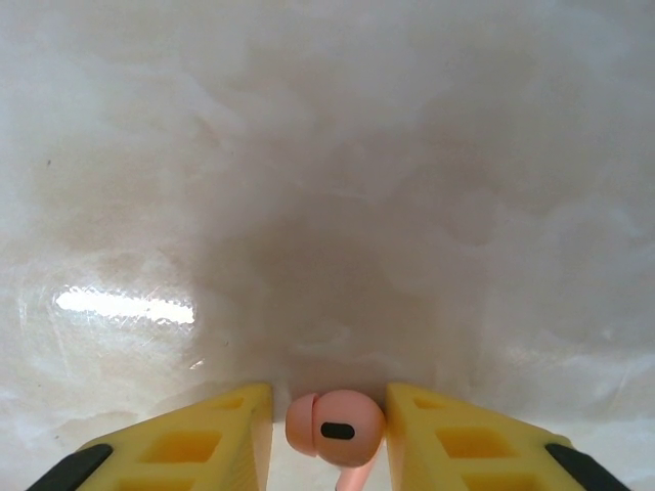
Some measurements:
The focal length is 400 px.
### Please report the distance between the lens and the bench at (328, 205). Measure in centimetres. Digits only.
7.7

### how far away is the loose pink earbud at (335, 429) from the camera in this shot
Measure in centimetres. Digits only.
8.5

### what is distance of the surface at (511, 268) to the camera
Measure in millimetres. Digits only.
82

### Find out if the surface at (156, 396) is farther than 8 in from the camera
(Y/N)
N

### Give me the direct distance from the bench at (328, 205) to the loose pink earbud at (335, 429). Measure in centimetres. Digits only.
4.7

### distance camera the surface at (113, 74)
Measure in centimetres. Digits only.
6.9

